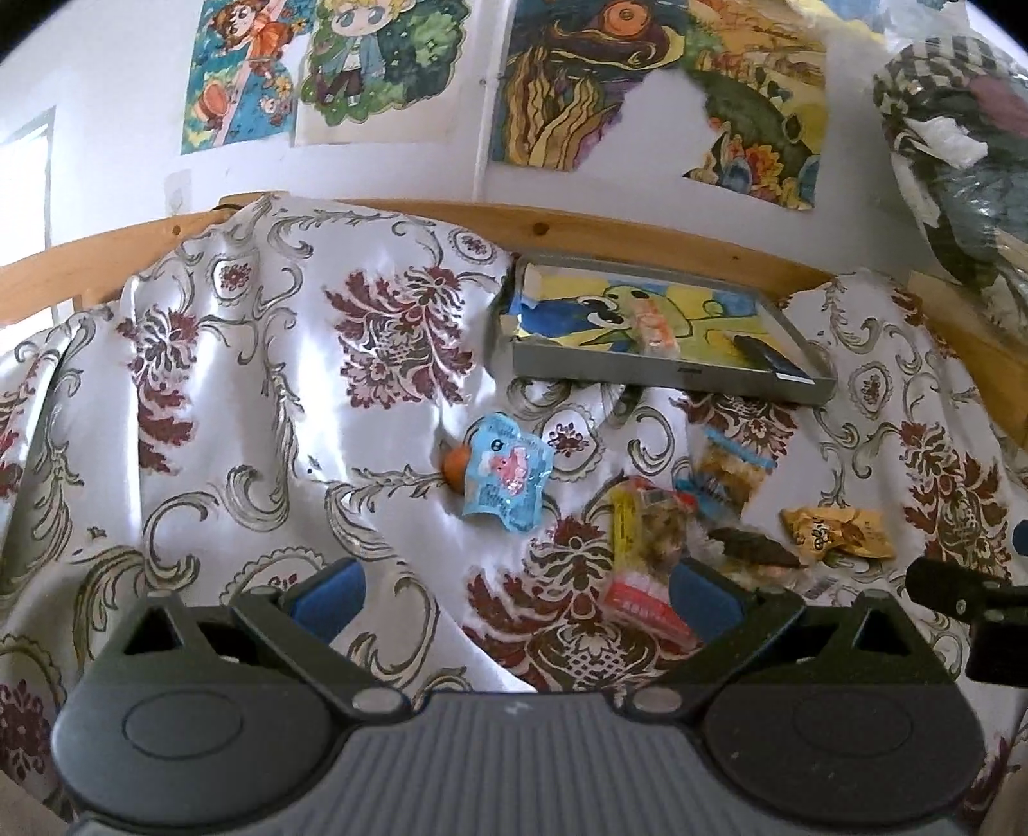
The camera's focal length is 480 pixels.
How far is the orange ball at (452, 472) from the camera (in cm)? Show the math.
True size ≈ 3.2 cm
Opposite edges: (450, 488), (457, 446)
Size in the image = √((457 - 450)² + (488 - 446)²) = 43 px
Depth = focal length × true size / size in the image = 480 × 3.2 / 43 = 35.7 cm
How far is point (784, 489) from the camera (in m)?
0.383
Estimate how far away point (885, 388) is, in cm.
39.5
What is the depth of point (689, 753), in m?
0.047
